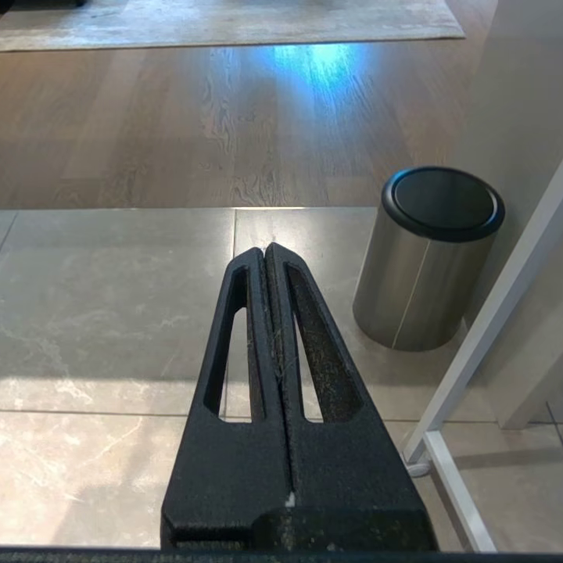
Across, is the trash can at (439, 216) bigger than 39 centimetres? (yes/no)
no
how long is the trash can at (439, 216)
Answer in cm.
35.8
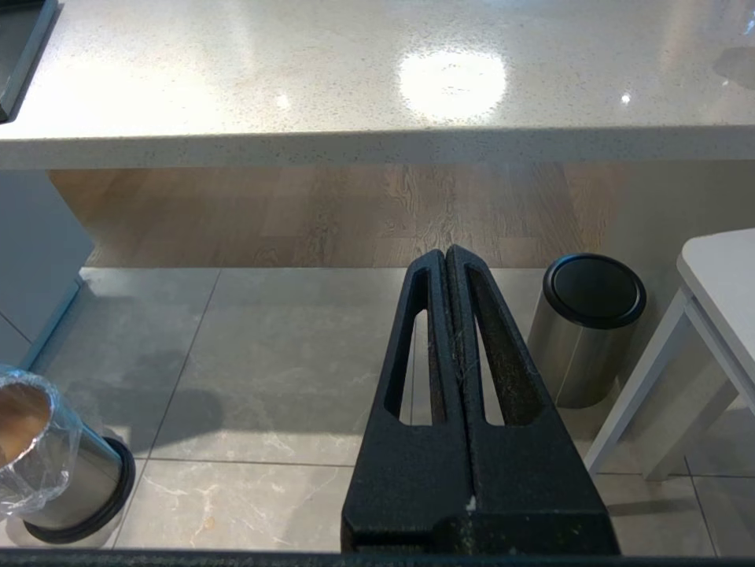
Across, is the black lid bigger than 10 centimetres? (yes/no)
yes
